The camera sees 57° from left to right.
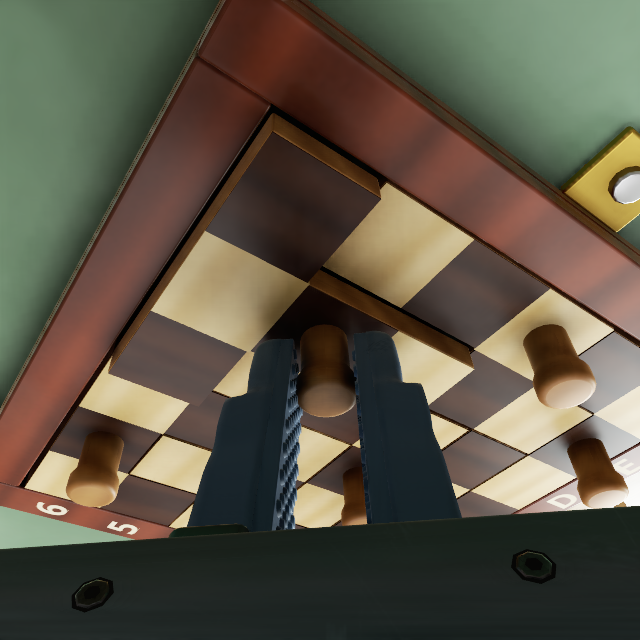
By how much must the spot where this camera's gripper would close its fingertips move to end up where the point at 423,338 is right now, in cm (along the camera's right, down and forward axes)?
(2.7, -0.8, 0.5)

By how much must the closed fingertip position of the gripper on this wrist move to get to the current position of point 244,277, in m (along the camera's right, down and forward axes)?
(-0.021, -0.024, -0.016)

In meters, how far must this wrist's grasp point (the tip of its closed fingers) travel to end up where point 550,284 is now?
0.067

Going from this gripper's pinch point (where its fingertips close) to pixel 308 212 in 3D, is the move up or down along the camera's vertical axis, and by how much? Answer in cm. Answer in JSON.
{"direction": "up", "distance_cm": 3.7}

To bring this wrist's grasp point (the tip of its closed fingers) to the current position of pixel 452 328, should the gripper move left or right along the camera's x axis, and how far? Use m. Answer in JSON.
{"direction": "right", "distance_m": 0.037}

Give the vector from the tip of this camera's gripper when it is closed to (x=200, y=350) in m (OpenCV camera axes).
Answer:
(-0.035, -0.005, 0.001)

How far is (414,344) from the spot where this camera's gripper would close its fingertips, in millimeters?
26

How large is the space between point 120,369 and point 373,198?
0.088 metres

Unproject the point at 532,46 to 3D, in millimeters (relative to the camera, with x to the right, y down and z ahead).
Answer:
(48, -61, 133)

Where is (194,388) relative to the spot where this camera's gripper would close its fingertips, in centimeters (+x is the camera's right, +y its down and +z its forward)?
(-3.9, 0.7, 1.3)

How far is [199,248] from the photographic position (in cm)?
14.1

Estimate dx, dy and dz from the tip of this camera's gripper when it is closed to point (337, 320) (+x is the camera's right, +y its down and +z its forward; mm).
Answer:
(3, -13, -4)

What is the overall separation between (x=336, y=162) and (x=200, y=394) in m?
0.084

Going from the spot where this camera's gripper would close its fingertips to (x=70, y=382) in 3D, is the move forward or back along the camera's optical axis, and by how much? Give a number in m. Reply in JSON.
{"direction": "forward", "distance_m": 0.021}

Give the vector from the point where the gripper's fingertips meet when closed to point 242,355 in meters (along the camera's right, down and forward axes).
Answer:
(-0.024, -0.003, 0.004)

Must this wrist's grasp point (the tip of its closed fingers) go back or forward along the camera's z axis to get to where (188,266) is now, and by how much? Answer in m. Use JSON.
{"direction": "back", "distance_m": 0.019}

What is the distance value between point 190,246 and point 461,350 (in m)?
0.085

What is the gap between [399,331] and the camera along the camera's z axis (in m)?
0.163

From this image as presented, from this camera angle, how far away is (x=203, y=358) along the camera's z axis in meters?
0.167

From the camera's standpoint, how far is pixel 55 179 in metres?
0.152
